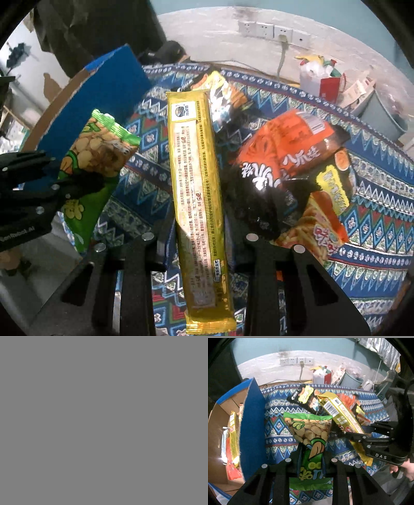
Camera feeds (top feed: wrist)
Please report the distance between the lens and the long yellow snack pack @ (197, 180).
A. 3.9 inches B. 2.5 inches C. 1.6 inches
A.
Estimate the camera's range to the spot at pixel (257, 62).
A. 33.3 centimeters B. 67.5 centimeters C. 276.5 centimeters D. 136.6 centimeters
B.
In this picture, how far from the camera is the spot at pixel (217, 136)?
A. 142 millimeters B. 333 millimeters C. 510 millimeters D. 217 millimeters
D.
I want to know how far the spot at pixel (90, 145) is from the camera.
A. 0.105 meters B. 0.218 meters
A.
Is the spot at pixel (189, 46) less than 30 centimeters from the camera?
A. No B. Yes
A.
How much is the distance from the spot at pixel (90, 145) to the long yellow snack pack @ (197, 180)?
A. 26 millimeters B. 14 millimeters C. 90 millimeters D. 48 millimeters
C.
